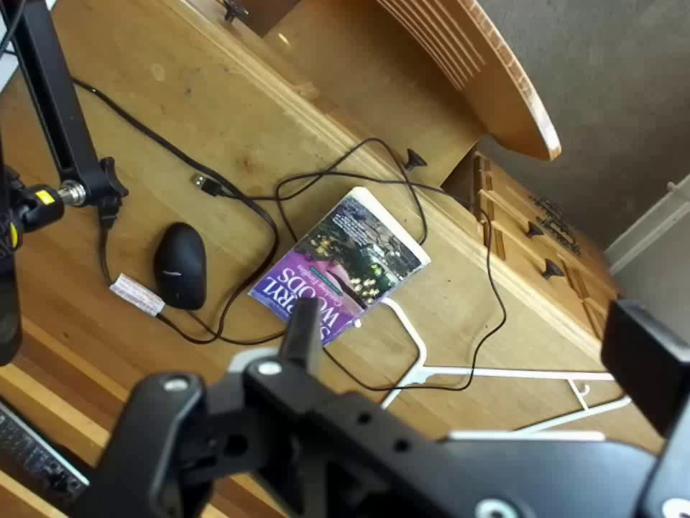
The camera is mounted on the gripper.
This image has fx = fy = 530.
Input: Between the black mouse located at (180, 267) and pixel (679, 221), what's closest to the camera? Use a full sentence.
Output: Comparing the black mouse located at (180, 267) with pixel (679, 221), the nearer to the camera is the black mouse located at (180, 267).
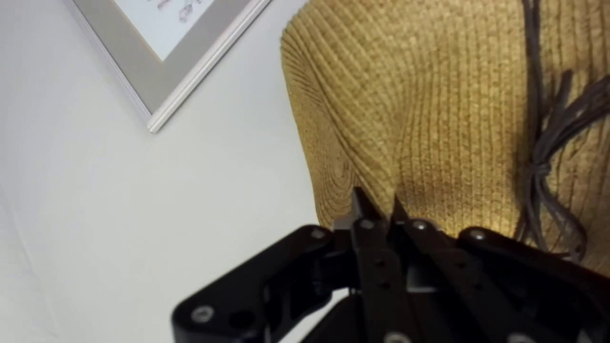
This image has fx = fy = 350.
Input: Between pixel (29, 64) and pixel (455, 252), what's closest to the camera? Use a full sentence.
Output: Comparing pixel (29, 64) with pixel (455, 252), the nearer to the camera is pixel (455, 252).
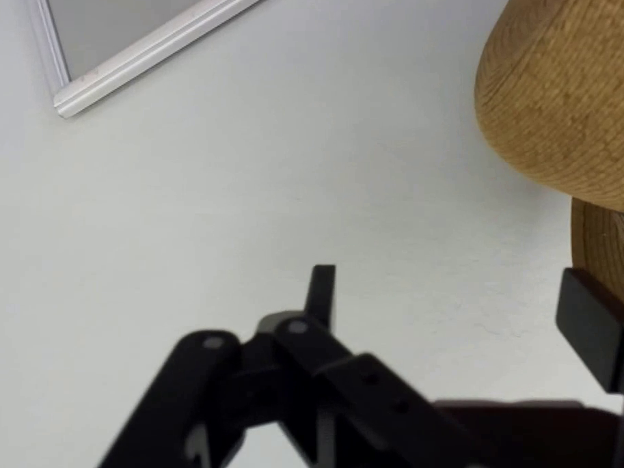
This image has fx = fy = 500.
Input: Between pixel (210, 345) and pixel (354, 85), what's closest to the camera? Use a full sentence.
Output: Comparing pixel (210, 345) with pixel (354, 85), the nearer to the camera is pixel (210, 345).
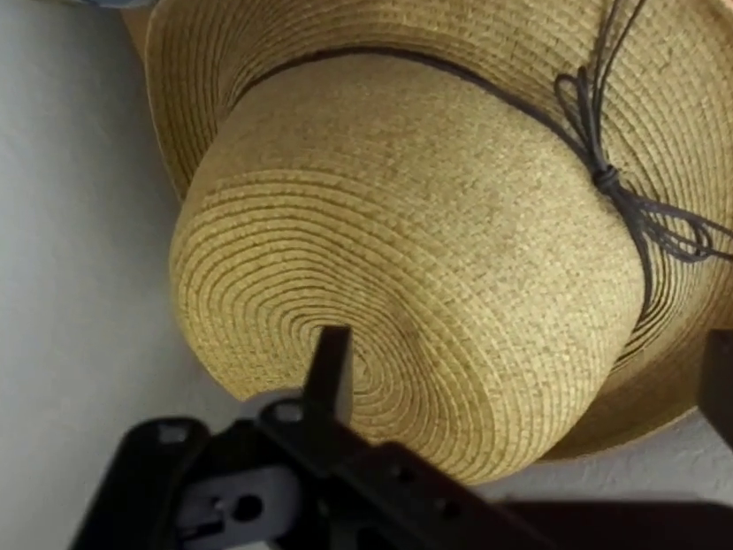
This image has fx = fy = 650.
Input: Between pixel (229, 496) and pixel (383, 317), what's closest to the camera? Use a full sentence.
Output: Comparing pixel (229, 496) with pixel (383, 317), the nearer to the camera is pixel (229, 496).
